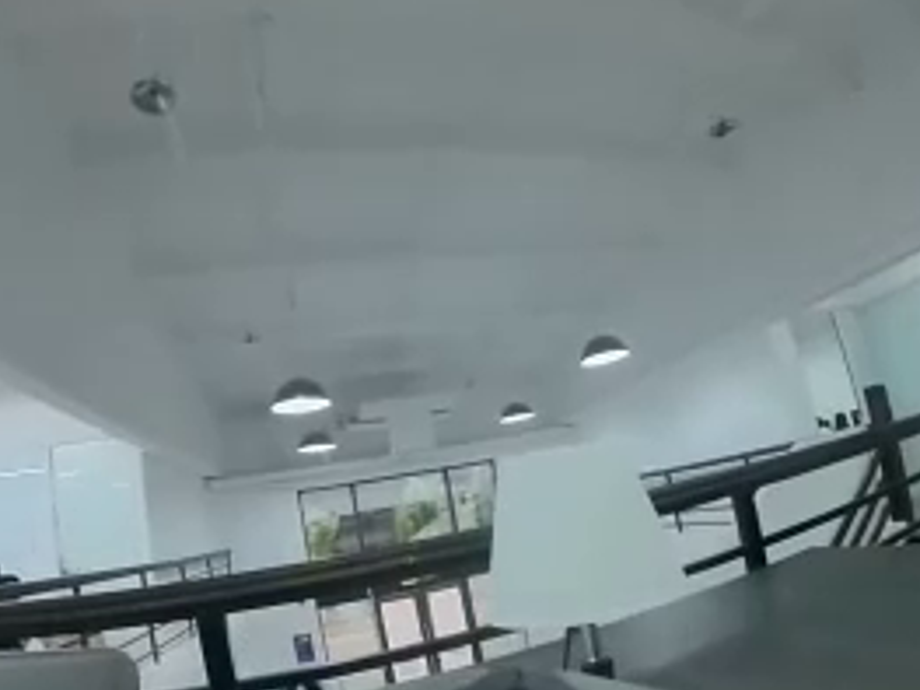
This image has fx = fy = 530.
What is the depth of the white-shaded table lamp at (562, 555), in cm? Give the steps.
Actual size ≈ 19.0 cm
Edge pixels: (495, 549), (679, 566)
Size in pixels = sqrt((679 - 495)^2 + (566 - 549)^2) = 185 px
Depth = focal length * actual size / size in pixels = 530 * 19.0 / 185 = 54.4 cm
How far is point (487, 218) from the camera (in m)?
4.629
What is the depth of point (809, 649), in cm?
74.5
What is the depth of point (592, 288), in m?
6.453
